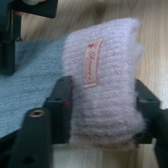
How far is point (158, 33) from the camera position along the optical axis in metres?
0.14

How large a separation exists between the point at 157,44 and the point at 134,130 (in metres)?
0.09

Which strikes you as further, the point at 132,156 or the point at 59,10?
the point at 59,10

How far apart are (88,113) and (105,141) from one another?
0.02 metres

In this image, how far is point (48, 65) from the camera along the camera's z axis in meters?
0.13

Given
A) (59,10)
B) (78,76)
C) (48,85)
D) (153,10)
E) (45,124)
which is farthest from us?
(59,10)

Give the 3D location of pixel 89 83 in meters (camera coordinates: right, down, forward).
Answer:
(0.003, 0.000, 0.088)

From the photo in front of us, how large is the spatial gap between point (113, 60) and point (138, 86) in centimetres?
2.0

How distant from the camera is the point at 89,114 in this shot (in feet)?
0.27

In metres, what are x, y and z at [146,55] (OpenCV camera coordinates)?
(0.053, -0.024, 0.129)

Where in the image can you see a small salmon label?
(91, 63)

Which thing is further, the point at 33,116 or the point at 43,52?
the point at 43,52

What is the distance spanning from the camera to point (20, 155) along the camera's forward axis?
0.05 metres

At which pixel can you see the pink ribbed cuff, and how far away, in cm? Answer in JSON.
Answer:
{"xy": [106, 92], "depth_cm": 8.1}

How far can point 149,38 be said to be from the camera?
13.6 centimetres

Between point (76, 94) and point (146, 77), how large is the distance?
0.06m

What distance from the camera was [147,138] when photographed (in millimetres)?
77

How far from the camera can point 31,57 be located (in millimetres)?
155

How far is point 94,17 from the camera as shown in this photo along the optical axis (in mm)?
169
